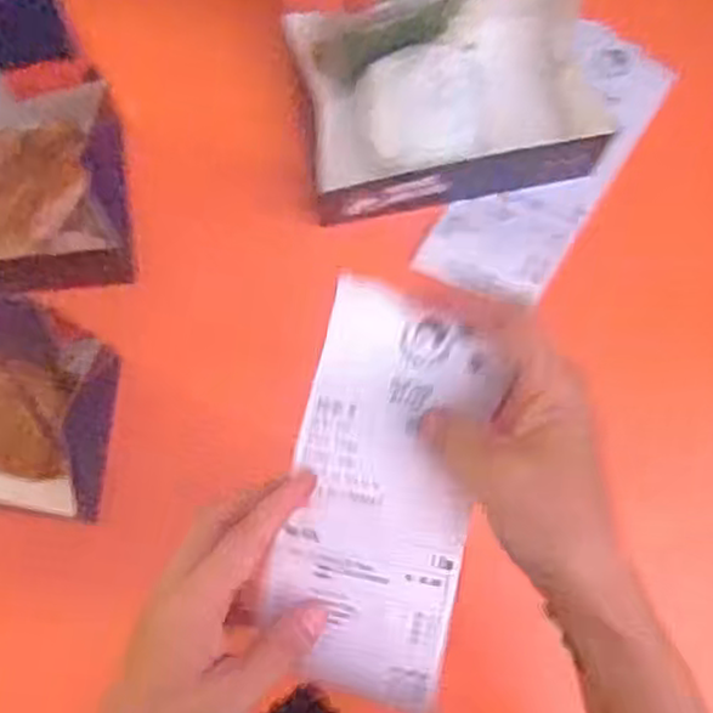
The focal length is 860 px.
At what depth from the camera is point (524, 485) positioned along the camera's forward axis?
0.33m

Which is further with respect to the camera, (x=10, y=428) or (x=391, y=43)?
(x=391, y=43)

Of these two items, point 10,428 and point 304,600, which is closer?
point 304,600

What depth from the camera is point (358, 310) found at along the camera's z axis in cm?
35.7

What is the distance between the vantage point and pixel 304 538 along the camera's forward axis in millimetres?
357

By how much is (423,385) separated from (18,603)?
0.36 meters

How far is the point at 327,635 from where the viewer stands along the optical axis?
1.126 ft

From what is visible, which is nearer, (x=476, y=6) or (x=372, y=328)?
(x=372, y=328)

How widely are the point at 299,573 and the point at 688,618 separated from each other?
1.271 feet

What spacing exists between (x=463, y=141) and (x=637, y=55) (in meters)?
0.14

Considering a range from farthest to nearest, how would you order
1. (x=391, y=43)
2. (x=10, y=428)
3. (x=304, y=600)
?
(x=391, y=43) → (x=10, y=428) → (x=304, y=600)

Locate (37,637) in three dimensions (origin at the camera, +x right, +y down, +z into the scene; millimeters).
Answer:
(-221, 193, 557)

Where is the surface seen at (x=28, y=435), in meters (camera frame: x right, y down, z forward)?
(-0.196, 0.048, 0.502)

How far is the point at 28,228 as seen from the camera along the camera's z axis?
0.52m

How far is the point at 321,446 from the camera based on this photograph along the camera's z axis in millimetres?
364

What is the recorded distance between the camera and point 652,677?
1.040 feet

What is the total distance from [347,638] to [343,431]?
8.7 centimetres

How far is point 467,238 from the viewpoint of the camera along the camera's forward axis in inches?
22.62

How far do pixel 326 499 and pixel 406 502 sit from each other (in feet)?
0.11

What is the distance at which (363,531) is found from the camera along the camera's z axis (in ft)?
1.17

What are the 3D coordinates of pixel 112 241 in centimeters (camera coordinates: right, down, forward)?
(-14.9, -6.6, 53.6)

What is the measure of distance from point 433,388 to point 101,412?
25.0 cm

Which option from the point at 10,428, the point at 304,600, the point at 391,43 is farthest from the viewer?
the point at 391,43
